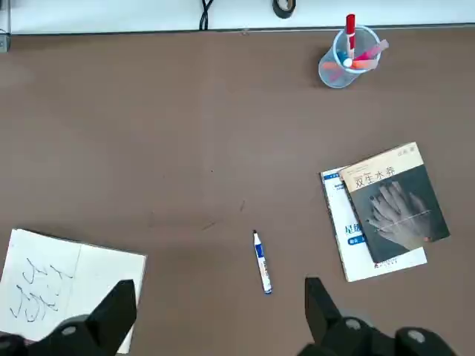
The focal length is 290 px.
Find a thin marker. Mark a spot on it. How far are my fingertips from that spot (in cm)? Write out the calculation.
Where the fingertips would meet: pixel (222, 279), depth ~ 15.6 cm
Thin marker: pixel (261, 263), depth ~ 60.0 cm
Forward = object depth - fingertip depth = 60.0 - 15.6 = 44.4 cm
Right of the fingertips ~ 5.7 cm
Down from the fingertips ~ 12.2 cm
Distance = sqrt(forward**2 + right**2 + down**2) = sqrt(44.4**2 + 5.7**2 + 12.2**2) = 46.4 cm
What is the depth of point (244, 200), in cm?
61.3
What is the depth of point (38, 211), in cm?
60.8
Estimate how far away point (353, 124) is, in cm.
61.8
